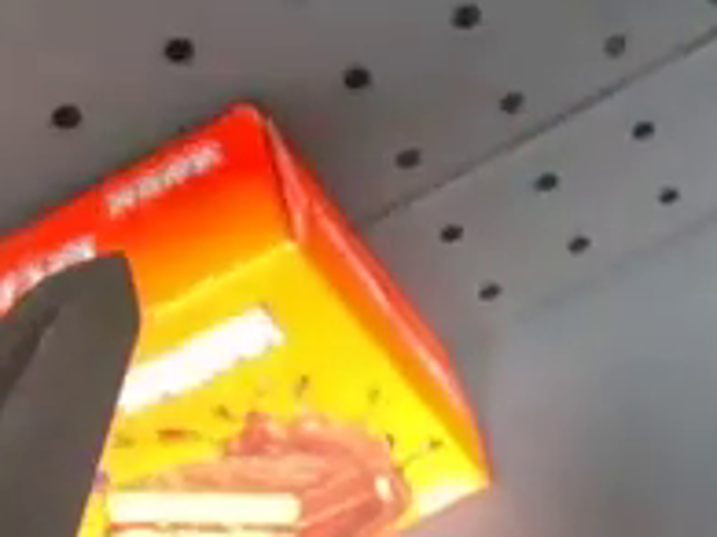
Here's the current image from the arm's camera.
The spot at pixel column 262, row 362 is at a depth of 23 cm.
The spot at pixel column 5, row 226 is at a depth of 24 cm.
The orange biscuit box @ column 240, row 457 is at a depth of 24 cm.
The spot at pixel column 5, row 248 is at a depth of 24 cm.
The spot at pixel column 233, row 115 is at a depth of 23 cm.
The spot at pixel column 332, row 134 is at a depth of 25 cm.
